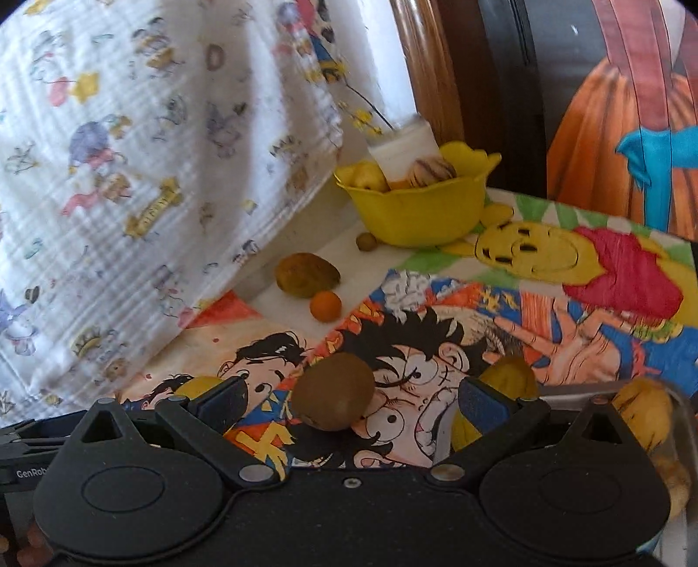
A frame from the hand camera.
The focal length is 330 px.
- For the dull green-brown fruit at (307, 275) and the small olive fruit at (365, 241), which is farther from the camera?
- The small olive fruit.
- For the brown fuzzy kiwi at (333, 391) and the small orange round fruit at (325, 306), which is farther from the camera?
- The small orange round fruit.
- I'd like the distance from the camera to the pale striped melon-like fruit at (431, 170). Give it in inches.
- 12.3 in.
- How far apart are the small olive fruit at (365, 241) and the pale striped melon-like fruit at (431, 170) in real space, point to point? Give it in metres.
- 0.147 m.
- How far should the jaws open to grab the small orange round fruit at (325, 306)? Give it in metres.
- 0.033 m.
